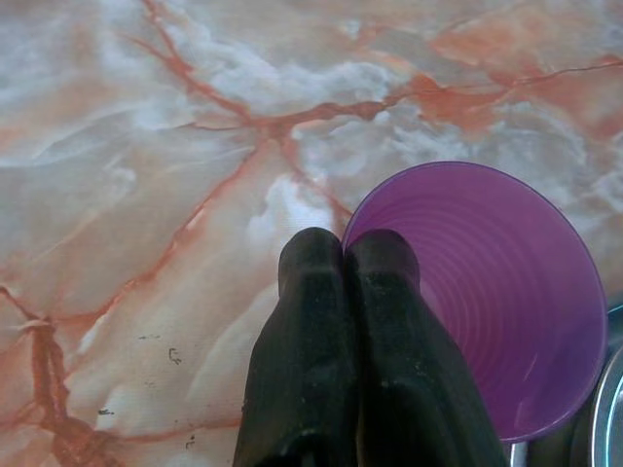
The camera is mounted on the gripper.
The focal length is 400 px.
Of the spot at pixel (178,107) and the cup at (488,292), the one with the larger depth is the spot at pixel (178,107).
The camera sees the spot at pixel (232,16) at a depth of 11 inches.
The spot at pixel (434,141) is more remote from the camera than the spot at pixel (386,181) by 5 inches.
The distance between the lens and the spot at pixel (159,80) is 9 inches.
